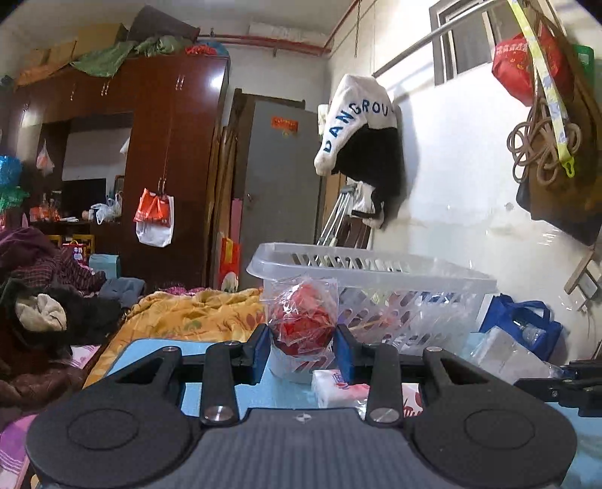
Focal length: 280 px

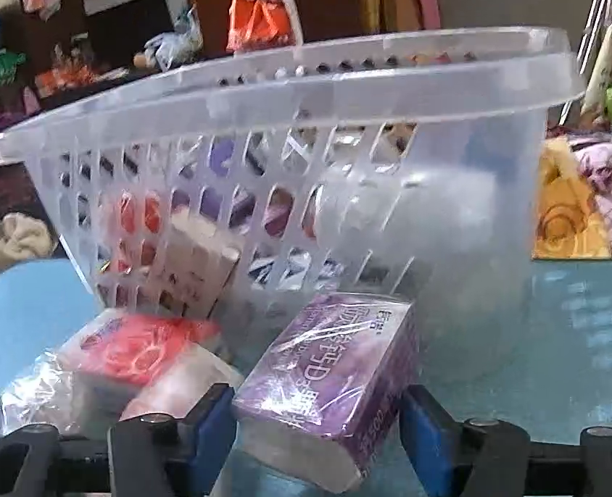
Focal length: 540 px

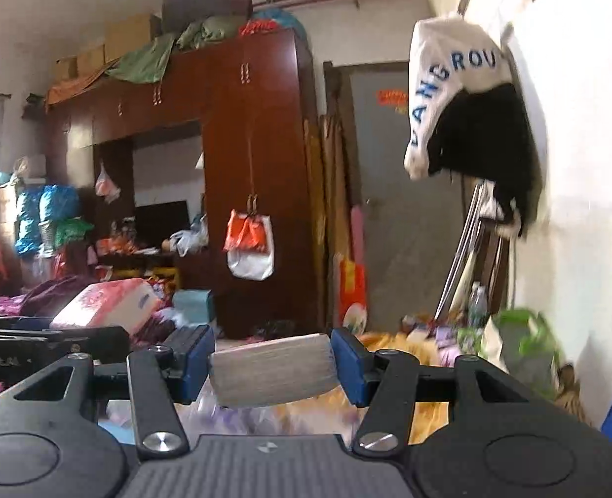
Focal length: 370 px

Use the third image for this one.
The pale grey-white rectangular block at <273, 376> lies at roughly 0.12 meters from the camera.
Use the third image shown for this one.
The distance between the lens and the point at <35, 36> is 2.70 meters.
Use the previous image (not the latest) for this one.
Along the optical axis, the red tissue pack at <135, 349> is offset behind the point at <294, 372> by 0.10 meters.
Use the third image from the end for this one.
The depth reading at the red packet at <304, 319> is 0.13 meters.
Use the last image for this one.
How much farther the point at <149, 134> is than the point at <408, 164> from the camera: 1.68 meters.
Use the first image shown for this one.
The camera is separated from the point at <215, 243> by 2.53 meters.
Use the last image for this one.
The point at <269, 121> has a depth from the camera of 2.49 meters.
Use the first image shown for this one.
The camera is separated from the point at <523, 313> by 0.62 meters.
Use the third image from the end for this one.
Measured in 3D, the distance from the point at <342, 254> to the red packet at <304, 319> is 0.30 meters.
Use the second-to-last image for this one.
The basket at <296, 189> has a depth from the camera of 0.19 meters.
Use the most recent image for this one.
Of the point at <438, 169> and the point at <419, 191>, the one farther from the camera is the point at <419, 191>.
